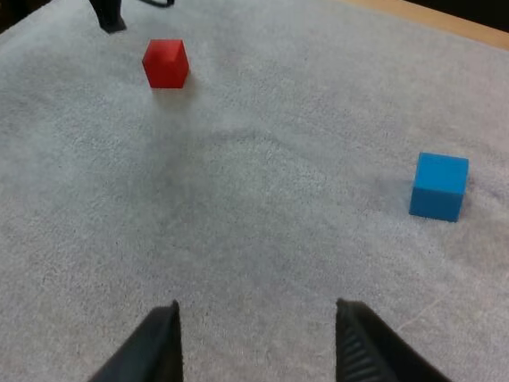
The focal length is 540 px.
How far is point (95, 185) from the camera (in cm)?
55.7
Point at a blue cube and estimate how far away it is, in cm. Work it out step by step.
Pixel: (439, 186)
Opposite edges: (434, 218), (445, 155)
Size in the image = sqrt((445 - 434)**2 + (218 - 155)**2) = 64 px
Physical size ~ 5.4 cm
Distance from the camera = focal length * physical size / size in the image = 540 * 5.4 / 64 = 45.6 cm
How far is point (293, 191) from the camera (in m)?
0.51
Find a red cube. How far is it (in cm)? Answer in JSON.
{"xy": [166, 62], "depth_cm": 60.0}
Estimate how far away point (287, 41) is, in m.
0.65
